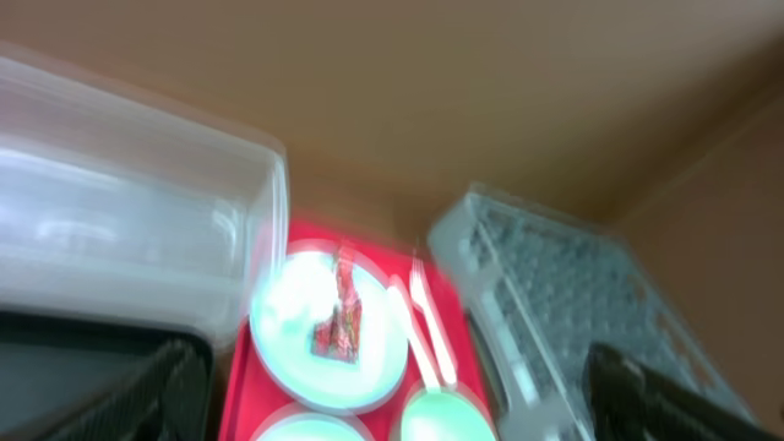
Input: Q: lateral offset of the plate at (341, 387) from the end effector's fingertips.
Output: left 5.3 cm
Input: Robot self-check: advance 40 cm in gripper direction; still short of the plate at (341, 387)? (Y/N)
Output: N
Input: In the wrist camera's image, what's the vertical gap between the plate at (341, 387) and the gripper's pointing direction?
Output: down 25.3 cm
